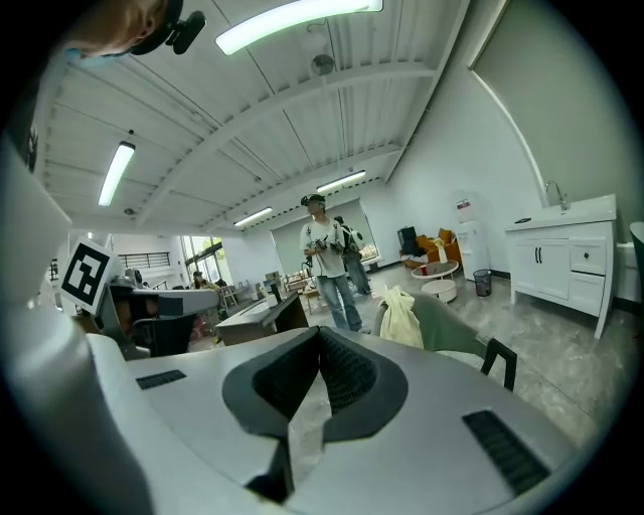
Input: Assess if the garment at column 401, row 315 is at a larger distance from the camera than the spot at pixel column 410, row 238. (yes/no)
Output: No.
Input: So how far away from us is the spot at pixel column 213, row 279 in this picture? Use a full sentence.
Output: From where the picture was taken, the spot at pixel column 213, row 279 is about 17.3 ft away.
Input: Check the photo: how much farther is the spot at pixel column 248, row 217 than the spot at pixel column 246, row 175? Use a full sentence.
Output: Taking the spot at pixel column 246, row 175 as the reference, the spot at pixel column 248, row 217 is farther away by 3.6 ft.
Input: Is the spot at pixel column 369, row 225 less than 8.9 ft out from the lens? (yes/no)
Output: No.
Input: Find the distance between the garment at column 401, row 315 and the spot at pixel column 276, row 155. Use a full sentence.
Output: The Euclidean distance from the garment at column 401, row 315 to the spot at pixel column 276, row 155 measures 9.1 ft.
